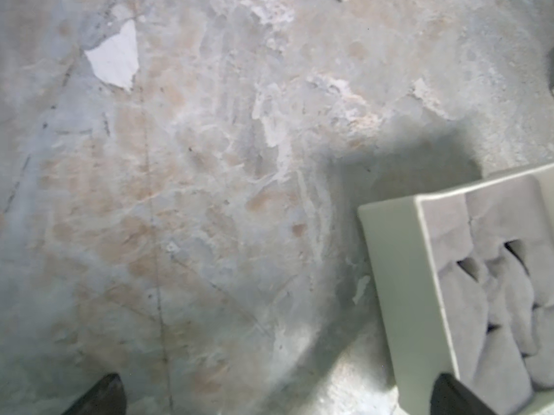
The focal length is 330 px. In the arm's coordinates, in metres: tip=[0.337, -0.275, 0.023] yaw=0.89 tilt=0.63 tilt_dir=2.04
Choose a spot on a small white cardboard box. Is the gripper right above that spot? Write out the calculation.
Small white cardboard box: at (422, 366)
Where the gripper would land: (265, 364)
Error right in the image ≈ 0.048 m
Error up in the image ≈ 0.000 m
Image right, in the arm's axes = (cos(yaw), sin(yaw)) = (cos(0.89), sin(0.89)) = (0.629, 0.777)
Image up, in the arm's axes = (-sin(yaw), cos(yaw)) = (-0.777, 0.629)
Move = error right × image right + error up × image up = 0.048 × (0.629, 0.777) + 0.000 × (-0.777, 0.629) = (0.030, 0.037) m
Target = tip + move = (0.337, -0.275) + (0.030, 0.037) = (0.367, -0.238) m
Distance to move = √(0.030² + 0.037²) = 0.048 m
Lined up (within 0.02 m)? 0.048 ≥ 0.02, so no
